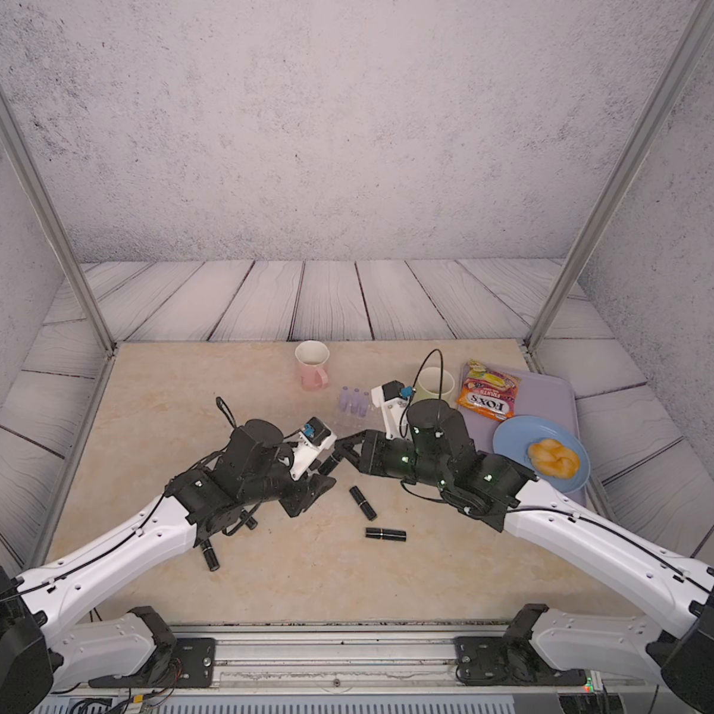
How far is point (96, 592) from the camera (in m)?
0.452
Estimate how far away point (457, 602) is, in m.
0.813
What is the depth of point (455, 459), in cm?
56.6
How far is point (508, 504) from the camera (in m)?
0.515
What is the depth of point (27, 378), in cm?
89.5
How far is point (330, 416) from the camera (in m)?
1.068
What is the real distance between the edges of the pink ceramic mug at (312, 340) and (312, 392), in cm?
12.7
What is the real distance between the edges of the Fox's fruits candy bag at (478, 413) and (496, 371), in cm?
12.4
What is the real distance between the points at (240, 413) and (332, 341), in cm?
35.0
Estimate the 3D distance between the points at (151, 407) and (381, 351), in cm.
61.7
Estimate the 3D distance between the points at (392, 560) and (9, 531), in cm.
73.0
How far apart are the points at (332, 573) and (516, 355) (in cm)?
77.9
